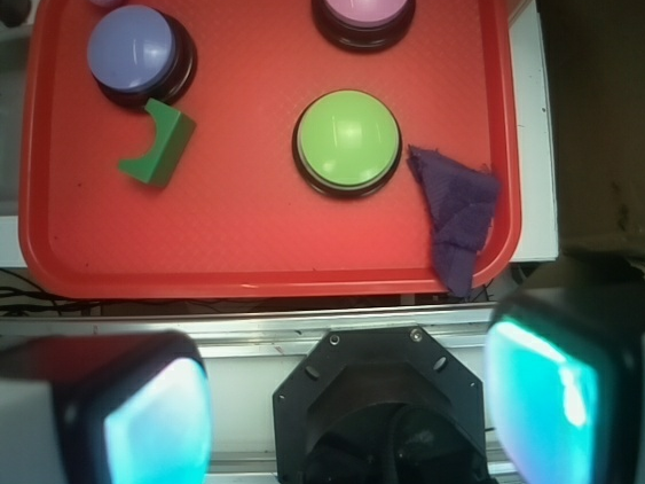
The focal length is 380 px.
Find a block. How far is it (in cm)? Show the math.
Location: (156, 143)
Endpoints: (139, 180), (174, 108)
Size in the image = sqrt((174 - 139)^2 + (180 - 108)^2) = 80 px
Physical size ≈ 5.9 cm
Distance = focal length * physical size / size in the image = 380 * 5.9 / 80 = 28.0 cm
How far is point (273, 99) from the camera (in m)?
0.306
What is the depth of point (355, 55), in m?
0.310
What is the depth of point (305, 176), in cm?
29.2
